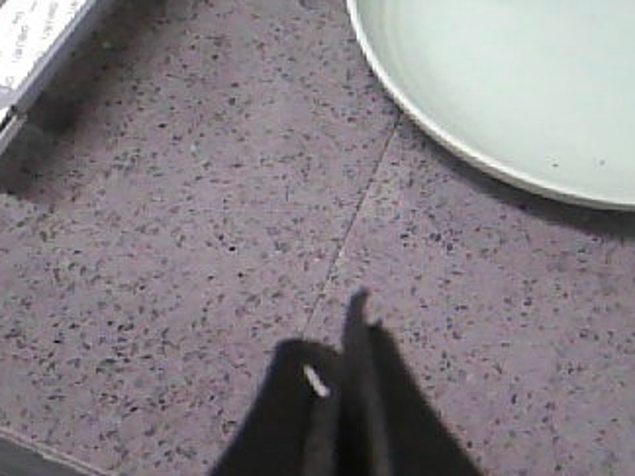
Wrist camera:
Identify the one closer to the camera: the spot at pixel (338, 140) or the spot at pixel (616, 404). The spot at pixel (616, 404).
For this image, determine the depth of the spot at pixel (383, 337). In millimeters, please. 113 millimetres.
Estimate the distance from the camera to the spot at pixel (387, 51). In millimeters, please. 355 millimetres.
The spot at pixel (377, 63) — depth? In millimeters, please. 333 millimetres.
